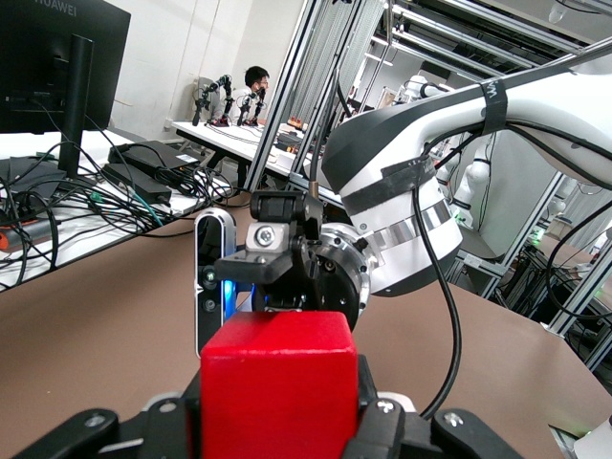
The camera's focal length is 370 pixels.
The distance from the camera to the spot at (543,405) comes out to 818 millimeters.
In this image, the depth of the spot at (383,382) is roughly 677 millimeters.
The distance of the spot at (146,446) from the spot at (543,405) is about 977 millimeters.
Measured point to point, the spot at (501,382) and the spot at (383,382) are 353 millimeters apart.
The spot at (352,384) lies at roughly 112 millimeters from the camera.
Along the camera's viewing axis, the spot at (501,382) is 843 millimeters out.
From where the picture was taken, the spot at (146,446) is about 91 millimeters away.
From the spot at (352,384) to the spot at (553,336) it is 1452 millimeters.
